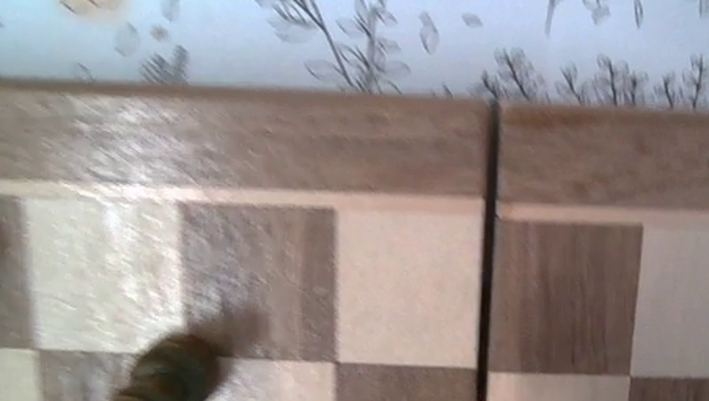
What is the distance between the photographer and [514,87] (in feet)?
0.476

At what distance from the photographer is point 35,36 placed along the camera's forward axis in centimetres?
16.1

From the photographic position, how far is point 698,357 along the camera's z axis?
123 millimetres

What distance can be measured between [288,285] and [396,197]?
0.090 ft

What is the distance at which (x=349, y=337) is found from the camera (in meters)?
0.133

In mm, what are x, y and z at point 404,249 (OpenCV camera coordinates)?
(10, 9, 128)

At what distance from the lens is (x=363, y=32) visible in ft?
0.488

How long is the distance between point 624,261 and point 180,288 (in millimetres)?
86

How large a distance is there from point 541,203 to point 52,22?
11.2 centimetres

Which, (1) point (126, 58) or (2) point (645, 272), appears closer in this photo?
(2) point (645, 272)

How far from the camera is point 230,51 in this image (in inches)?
6.08

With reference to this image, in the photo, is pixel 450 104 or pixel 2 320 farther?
pixel 2 320

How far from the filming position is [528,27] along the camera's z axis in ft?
0.468

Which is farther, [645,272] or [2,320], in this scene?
[2,320]

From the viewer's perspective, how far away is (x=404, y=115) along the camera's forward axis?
0.124 m

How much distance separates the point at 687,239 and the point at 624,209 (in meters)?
0.014

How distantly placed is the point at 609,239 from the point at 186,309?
8.3cm

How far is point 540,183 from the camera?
0.122m

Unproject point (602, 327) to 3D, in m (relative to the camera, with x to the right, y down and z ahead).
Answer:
(0.048, 0.025, 0.125)

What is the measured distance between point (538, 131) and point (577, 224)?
0.063 ft

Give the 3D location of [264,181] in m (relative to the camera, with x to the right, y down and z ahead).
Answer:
(-0.016, -0.003, 0.131)
